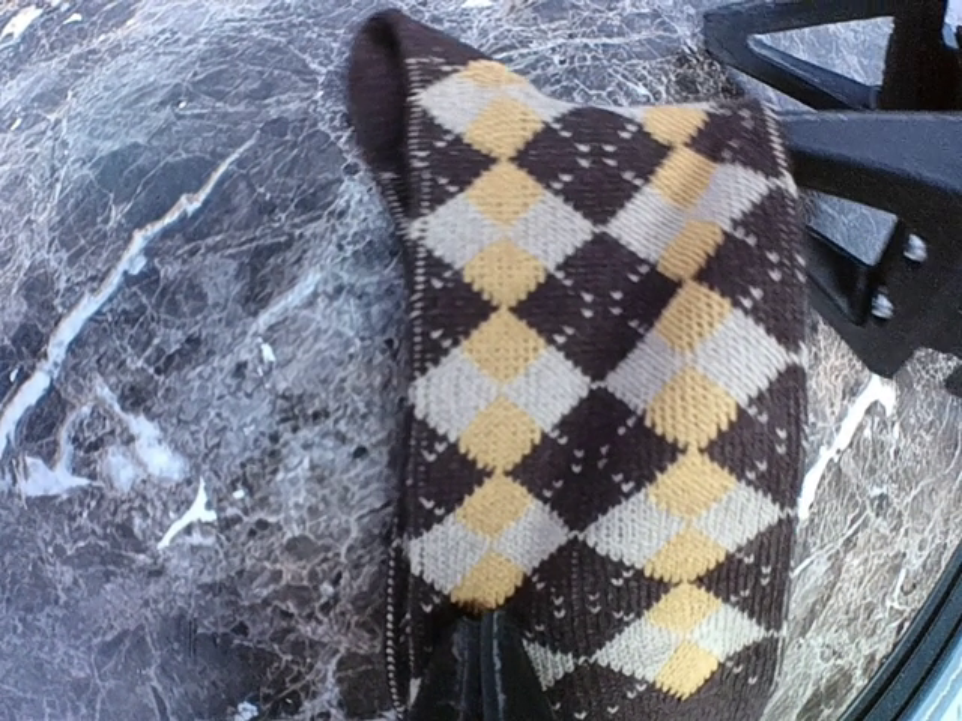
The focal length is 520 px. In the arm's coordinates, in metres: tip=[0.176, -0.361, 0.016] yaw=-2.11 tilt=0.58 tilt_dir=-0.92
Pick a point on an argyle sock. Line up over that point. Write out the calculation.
Argyle sock: at (603, 262)
Going straight down, the gripper lands at: (473, 623)
Error right in the picture ≈ 0.022 m
Error up in the picture ≈ 0.073 m
Picture right, in the arm's axes = (cos(yaw), sin(yaw)) = (cos(-2.11), sin(-2.11)) = (-0.513, -0.858)
Picture up, in the arm's axes = (-sin(yaw), cos(yaw)) = (0.858, -0.513)
Move = error right × picture right + error up × picture up = 0.022 × (-0.513, -0.858) + 0.073 × (0.858, -0.513) = (0.051, -0.056) m
New position = tip + move = (0.176, -0.361) + (0.051, -0.056) = (0.227, -0.417) m
Length of the move = √(0.051² + (-0.056)²) = 0.076 m
Lined up already (within 0.02 m)? 0.076 ≥ 0.02, so no
